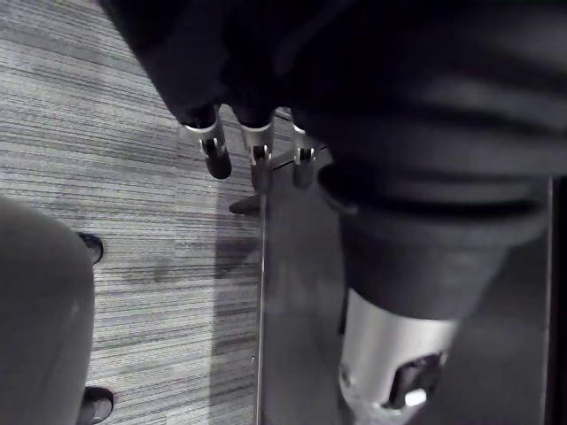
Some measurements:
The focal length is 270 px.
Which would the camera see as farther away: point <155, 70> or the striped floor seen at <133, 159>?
the striped floor seen at <133, 159>
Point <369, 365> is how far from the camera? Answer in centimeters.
8.7 centimeters
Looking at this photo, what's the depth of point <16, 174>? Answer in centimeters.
46.0 centimeters
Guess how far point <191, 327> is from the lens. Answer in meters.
0.592 meters
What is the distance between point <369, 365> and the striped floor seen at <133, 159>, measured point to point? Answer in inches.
23.2 inches
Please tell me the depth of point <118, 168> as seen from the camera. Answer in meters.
0.526 meters
